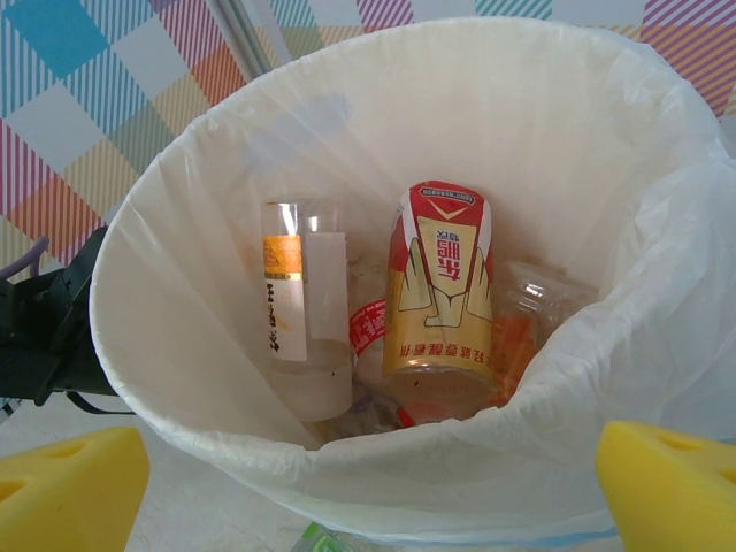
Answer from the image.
The actual distance between the red-and-gold bottle seen at (438, 299) and the orange-banded bottle seen at (304, 311) is close to 9cm.
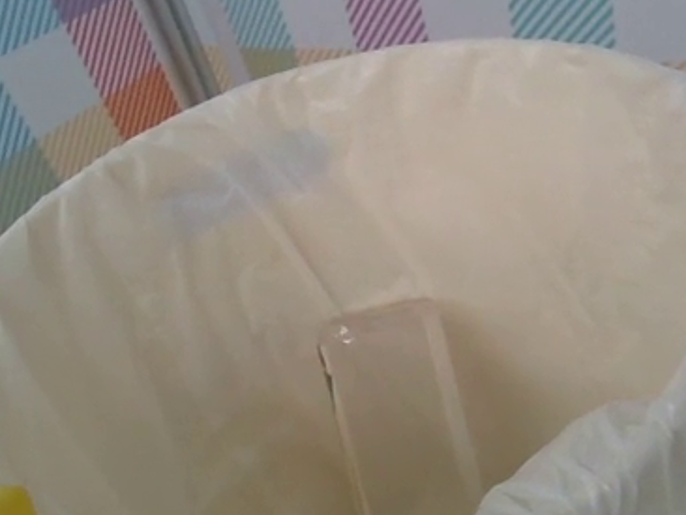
The actual distance between the spot at (495, 426) and the spot at (178, 229) is close to 20cm.
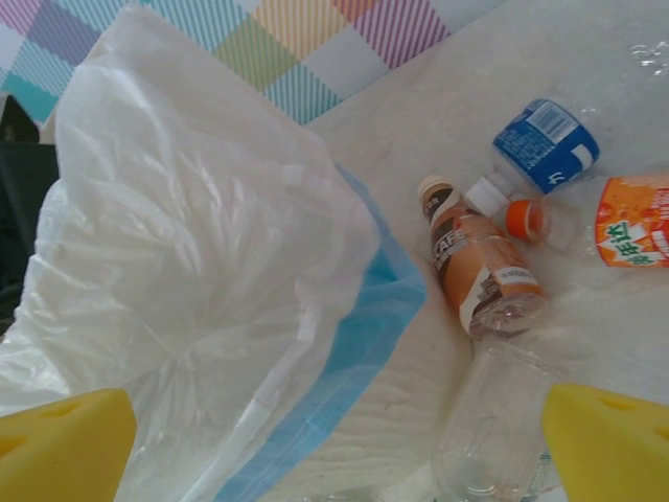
The actual distance between the orange label seen at (627, 222) and the brown label seen at (483, 270) is close to 9cm.
